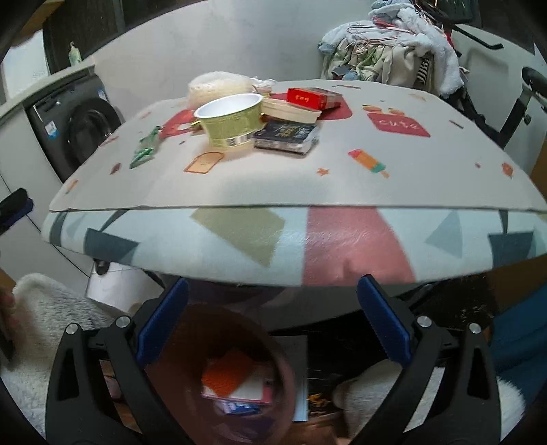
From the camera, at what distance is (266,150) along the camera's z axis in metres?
0.24

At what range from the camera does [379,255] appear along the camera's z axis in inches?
5.46

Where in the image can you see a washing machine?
(85, 127)

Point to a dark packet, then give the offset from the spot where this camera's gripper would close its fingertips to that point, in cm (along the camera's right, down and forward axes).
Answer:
(287, 135), offset (1.4, -13.0, 9.4)

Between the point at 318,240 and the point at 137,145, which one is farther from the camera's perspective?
the point at 137,145

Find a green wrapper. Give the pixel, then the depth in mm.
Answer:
(145,149), 277 mm

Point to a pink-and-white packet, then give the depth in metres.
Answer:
(251, 387), 0.346 metres

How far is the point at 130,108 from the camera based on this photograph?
0.99 meters

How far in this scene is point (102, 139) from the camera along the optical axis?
0.90 metres

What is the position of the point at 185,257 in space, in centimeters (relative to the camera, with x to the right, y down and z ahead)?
(-7.4, 3.2, 16.3)

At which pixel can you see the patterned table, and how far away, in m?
(342, 178), 0.189 m

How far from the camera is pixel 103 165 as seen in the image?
31.8 cm

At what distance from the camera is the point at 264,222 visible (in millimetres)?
169

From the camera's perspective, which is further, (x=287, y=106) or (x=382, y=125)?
(x=382, y=125)

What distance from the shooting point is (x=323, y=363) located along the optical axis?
1.502 feet

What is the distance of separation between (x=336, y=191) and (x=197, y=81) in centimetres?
32.8

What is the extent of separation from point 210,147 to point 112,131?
1.21m

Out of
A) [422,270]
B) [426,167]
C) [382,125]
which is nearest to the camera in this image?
[422,270]

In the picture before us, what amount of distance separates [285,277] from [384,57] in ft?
3.00

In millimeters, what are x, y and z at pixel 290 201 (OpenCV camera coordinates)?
(14, -15, 178)

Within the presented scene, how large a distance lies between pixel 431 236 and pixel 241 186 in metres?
0.18

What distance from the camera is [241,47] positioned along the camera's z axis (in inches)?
34.97

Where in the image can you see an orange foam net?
[232,371]
